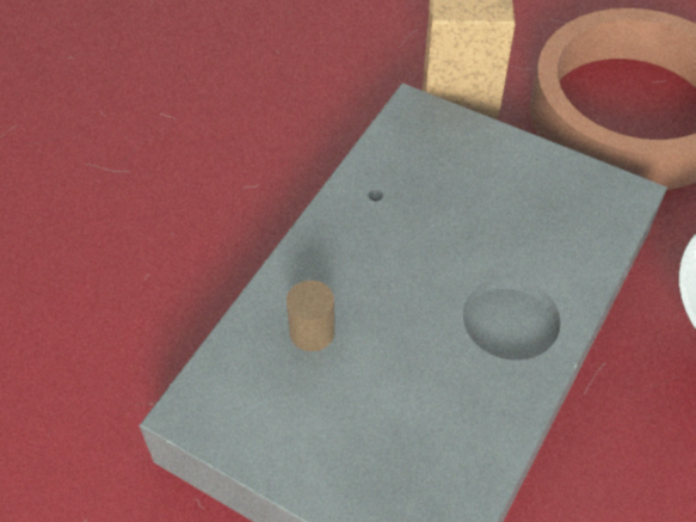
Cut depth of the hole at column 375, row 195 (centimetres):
0.6
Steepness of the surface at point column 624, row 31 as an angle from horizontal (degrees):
90
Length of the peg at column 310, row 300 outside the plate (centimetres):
2.1
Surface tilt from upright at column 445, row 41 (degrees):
0
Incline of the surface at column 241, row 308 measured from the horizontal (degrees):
0
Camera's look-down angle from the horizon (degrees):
55
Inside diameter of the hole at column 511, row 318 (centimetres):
3.5
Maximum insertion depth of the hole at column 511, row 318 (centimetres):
0.7
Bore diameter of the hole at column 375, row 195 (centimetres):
0.6
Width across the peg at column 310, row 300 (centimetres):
1.7
